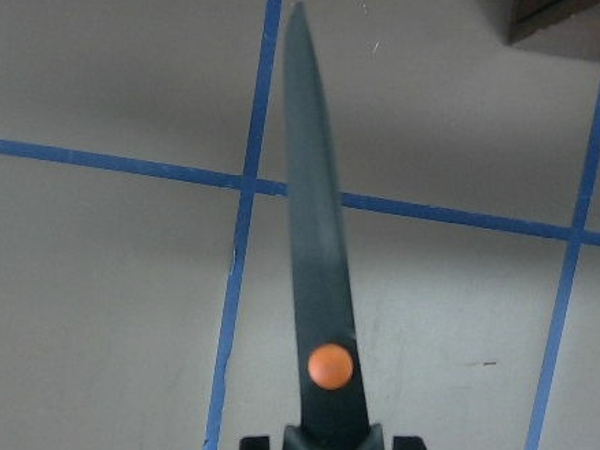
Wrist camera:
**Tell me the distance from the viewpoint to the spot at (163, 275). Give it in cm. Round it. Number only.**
44

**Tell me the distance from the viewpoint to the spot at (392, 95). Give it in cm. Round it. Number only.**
44

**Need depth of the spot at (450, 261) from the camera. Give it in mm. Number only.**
458

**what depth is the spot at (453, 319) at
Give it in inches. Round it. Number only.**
18

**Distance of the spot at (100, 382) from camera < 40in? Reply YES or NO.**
YES

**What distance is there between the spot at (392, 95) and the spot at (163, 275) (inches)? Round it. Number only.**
8

